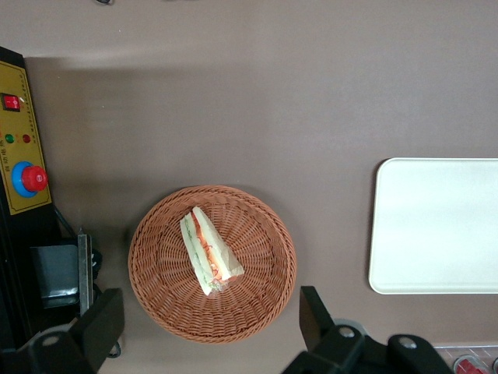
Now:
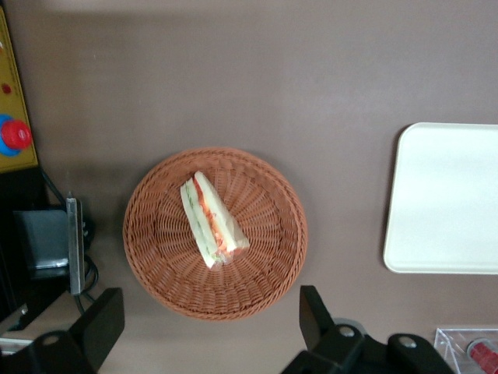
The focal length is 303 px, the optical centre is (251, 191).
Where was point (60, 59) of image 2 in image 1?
[73, 110]
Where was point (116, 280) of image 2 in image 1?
hidden
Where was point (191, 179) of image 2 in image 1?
[189, 213]
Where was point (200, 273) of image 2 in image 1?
[199, 298]
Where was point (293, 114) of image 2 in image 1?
[281, 152]
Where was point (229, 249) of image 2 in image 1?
[224, 278]
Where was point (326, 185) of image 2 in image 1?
[313, 215]
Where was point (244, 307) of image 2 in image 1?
[240, 330]
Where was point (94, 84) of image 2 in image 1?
[102, 130]
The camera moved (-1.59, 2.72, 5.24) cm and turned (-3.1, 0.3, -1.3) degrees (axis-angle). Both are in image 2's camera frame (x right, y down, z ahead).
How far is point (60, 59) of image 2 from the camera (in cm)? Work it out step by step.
Same point in image 1: (73, 110)
Lens distortion: small
Corrected for the turn = (73, 110) rotated by (3.1, -0.3, 1.3) degrees = (70, 88)
Parallax in y = 88 − 59 = 29 px
Pixels from centre = 88 − 191 = -103 px
Depth = (focal length × move down − pixels from centre × move ahead) / parallax = (303 × 2.72 − (-103) × 5.24) / 29 = (824.16 − (-539.72)) / 29 = 1363.88 / 29 = 47.0 cm
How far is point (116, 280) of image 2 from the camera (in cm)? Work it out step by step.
Same point in image 1: hidden, so can't triangulate
Estimated depth ≈ 55.6 cm
